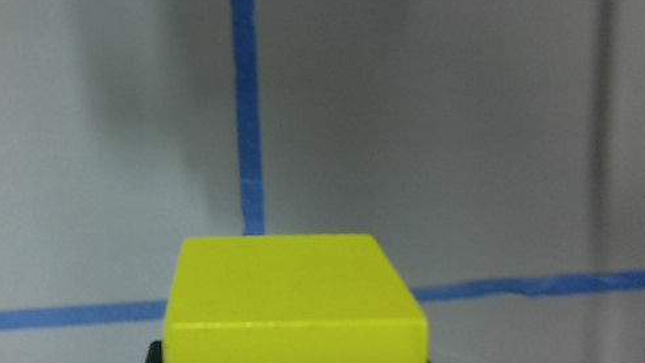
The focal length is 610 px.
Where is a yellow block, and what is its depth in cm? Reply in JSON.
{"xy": [297, 334], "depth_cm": 11.8}
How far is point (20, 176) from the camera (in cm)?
26.9
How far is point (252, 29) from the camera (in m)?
0.257
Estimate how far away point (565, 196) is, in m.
0.276
